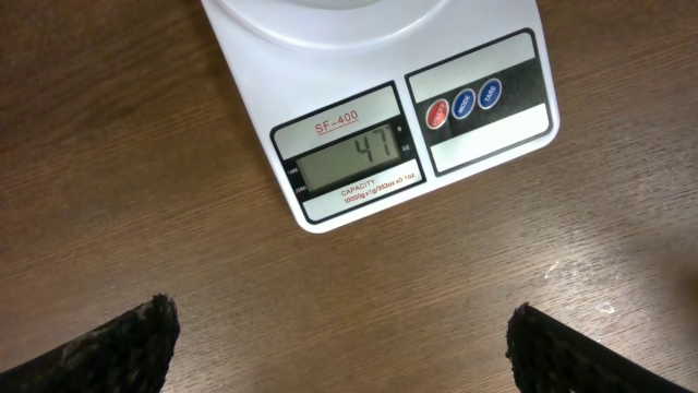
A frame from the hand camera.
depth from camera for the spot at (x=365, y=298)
The spot at (x=365, y=298) sits about 21.8 centimeters away.
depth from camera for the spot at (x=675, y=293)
The spot at (x=675, y=293) sits about 22.2 centimeters away.
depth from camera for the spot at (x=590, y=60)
The spot at (x=590, y=60) sits about 20.1 centimeters away.
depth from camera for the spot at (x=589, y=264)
The spot at (x=589, y=264) sits about 21.8 centimeters away.
